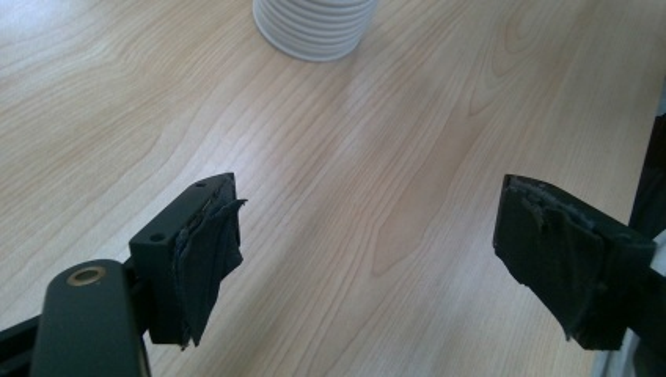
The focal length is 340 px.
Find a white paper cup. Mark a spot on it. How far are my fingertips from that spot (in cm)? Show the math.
Where the fingertips would meet: pixel (362, 211), depth ~ 11.4 cm
White paper cup: pixel (313, 29), depth ~ 18.7 cm
Forward = object depth - fingertip depth = 18.7 - 11.4 = 7.3 cm
Right of the fingertips ~ -2.0 cm
Down from the fingertips ~ -9.6 cm
Distance = sqrt(forward**2 + right**2 + down**2) = sqrt(7.3**2 + (-2.0)**2 + (-9.6)**2) = 12.2 cm
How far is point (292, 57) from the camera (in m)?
0.207
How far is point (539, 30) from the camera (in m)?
0.275
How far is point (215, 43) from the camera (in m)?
0.199
